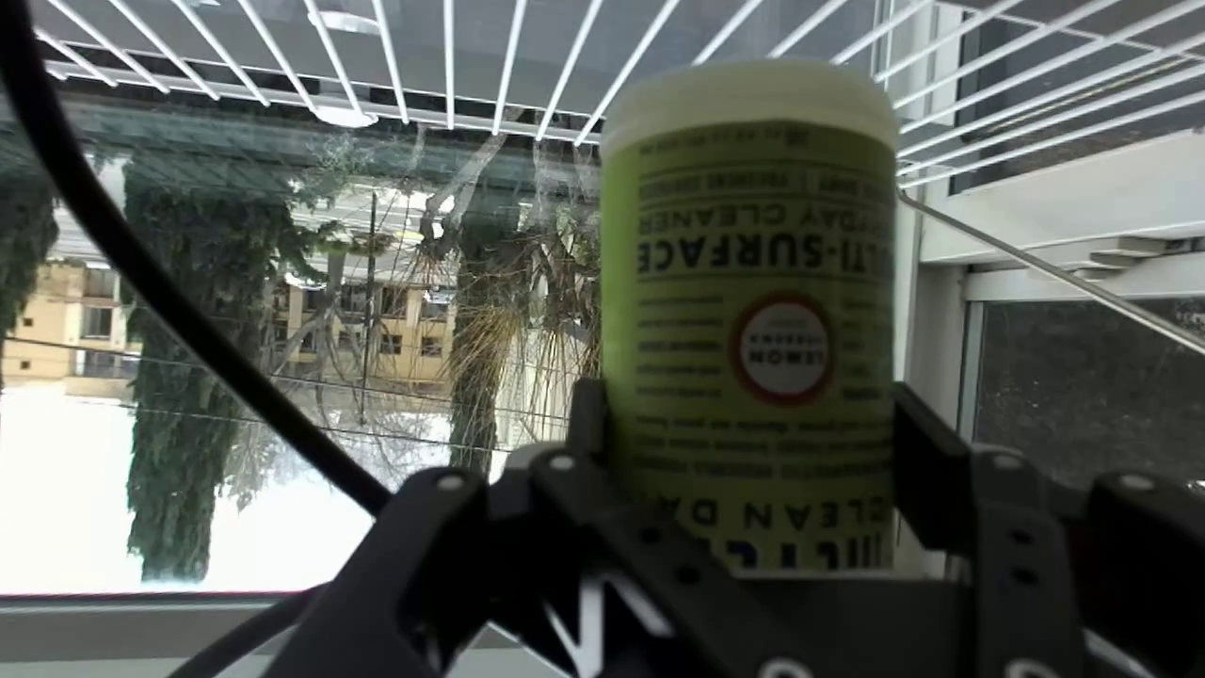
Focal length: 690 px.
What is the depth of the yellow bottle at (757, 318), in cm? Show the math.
True size ~ 6.0 cm
Edge pixels: (601, 319), (894, 318)
Size in pixels = sqrt((894 - 601)**2 + (319 - 318)**2) = 293 px
Distance from the camera = focal length * true size / size in pixels = 690 * 6.0 / 293 = 14.1 cm
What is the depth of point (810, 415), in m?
0.127
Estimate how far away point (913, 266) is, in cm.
48.9
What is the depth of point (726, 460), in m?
0.128
